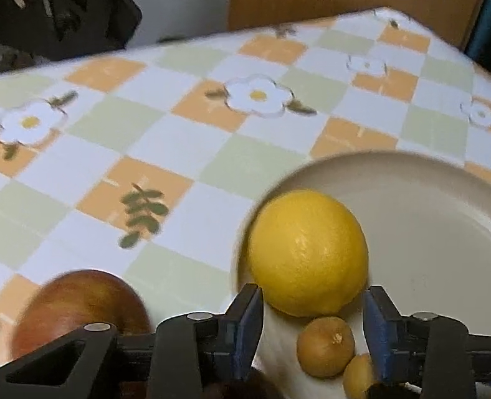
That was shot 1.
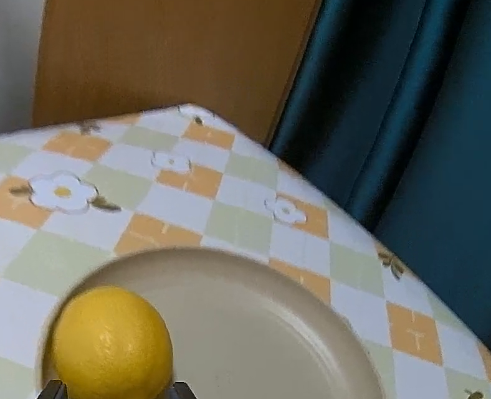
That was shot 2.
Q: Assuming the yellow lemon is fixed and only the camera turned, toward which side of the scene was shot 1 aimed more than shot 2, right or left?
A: left
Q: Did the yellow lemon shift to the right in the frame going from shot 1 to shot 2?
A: no
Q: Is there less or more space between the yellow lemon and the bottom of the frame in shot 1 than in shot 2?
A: more
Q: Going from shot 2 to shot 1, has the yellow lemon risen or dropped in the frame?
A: risen
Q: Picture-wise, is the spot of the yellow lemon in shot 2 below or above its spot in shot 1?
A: below
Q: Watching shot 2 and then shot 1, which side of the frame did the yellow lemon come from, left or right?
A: left
